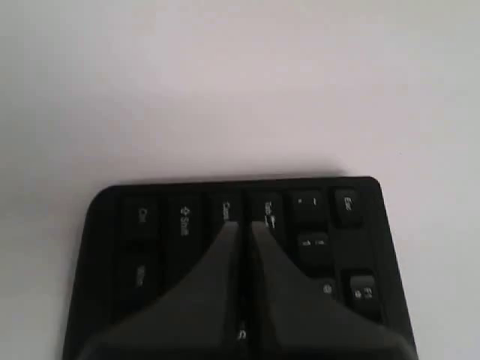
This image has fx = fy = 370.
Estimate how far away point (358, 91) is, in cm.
22.6
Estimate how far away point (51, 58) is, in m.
0.210
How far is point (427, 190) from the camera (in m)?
0.206
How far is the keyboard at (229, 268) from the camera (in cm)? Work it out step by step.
True size ≈ 14.0 cm
Edge pixels: (77, 269), (398, 267)
Size in the image = √((398 - 77)² + (269 - 267)²) = 321 px
Distance = focal length × true size / size in the image = 370 × 14.0 / 321 = 16.1 cm
